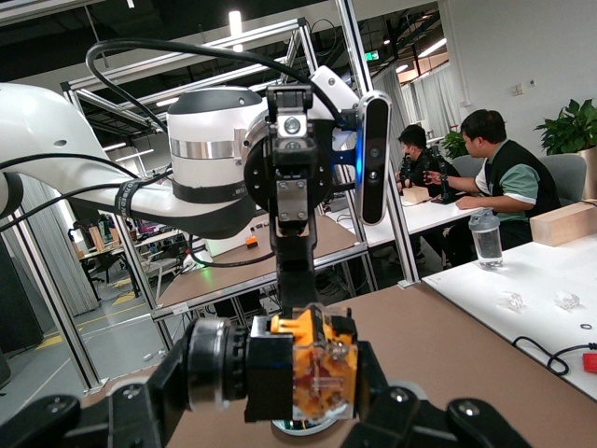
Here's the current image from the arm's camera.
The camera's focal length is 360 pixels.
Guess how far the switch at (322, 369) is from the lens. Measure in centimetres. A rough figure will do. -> 13 cm.
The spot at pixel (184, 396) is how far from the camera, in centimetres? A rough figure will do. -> 14 cm.
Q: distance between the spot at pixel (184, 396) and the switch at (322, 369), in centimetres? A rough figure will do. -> 5 cm.
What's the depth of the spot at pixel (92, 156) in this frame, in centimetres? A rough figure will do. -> 42 cm.
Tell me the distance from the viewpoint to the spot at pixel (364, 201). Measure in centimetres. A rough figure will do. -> 30 cm.
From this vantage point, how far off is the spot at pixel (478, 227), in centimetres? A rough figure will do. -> 119 cm.
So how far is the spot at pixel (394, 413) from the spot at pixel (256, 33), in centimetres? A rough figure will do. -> 201 cm.
